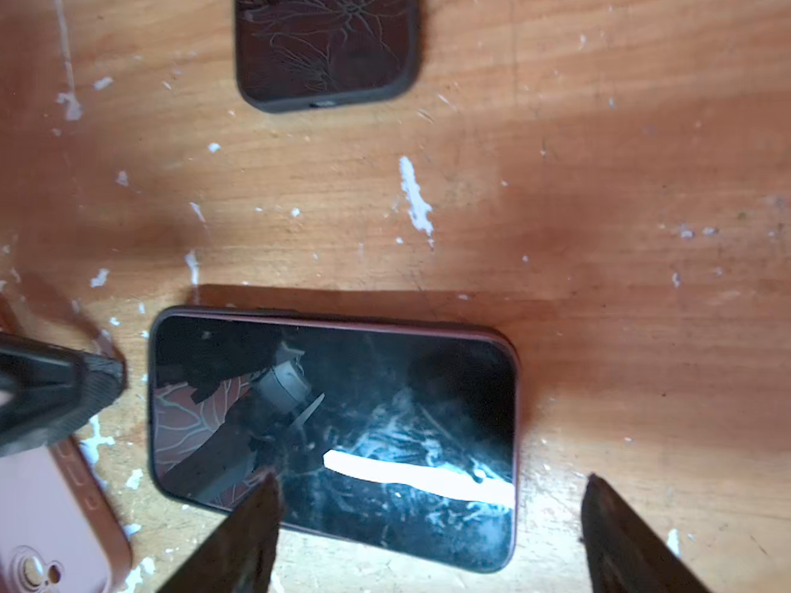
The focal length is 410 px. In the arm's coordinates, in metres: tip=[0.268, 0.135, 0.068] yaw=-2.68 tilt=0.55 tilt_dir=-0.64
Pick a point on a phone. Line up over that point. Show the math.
Phone: at (373, 409)
Going straight down, the gripper lands at: (462, 430)
Error right in the image ≈ -0.032 m
Error up in the image ≈ 0.005 m
Image right, in the arm's axes = (cos(yaw), sin(yaw)) = (cos(-2.68), sin(-2.68)) = (-0.895, -0.445)
Image up, in the arm's axes = (-sin(yaw), cos(yaw)) = (0.445, -0.895)
Move = error right × image right + error up × image up = -0.032 × (-0.895, -0.445) + 0.005 × (0.445, -0.895) = (0.031, 0.010) m
Goal = tip + move = (0.268, 0.135) + (0.031, 0.010) = (0.299, 0.145) m
Length of the move = √(0.031² + 0.010²) = 0.033 m
Lined up to begin with (within 0.02 m)? 0.033 ≥ 0.02, so no
